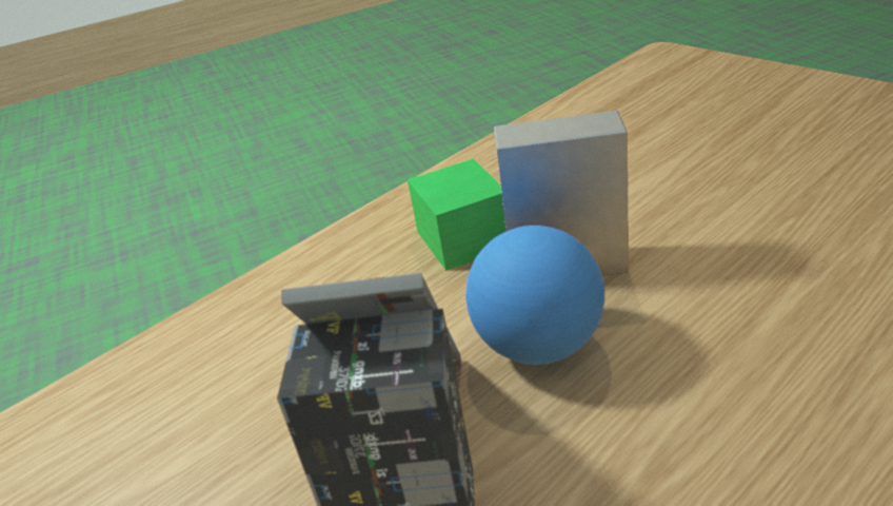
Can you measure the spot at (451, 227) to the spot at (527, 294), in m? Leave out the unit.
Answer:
0.112
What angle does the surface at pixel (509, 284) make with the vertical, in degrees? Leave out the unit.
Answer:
44
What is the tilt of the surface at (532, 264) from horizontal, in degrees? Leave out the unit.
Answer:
26
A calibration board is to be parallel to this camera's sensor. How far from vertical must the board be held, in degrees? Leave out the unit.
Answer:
34
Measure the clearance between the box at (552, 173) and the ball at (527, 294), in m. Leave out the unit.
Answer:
0.018
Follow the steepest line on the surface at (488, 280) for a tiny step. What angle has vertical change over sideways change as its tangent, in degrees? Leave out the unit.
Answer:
50
